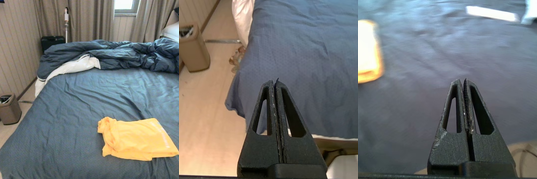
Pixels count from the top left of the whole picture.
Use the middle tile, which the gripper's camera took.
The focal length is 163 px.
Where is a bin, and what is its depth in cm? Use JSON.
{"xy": [191, 46], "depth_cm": 118.4}
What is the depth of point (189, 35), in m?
1.163
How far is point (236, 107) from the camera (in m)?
0.542
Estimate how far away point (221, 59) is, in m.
1.378
